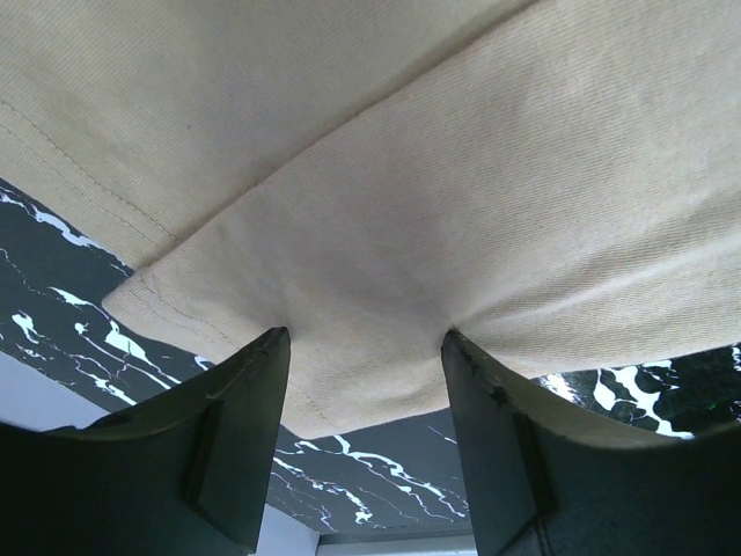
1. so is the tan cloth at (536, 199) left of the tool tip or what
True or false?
false
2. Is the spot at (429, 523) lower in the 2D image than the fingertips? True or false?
true
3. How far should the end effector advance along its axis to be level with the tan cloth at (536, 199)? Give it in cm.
0.5 centimeters
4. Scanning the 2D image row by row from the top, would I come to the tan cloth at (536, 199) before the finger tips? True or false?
true
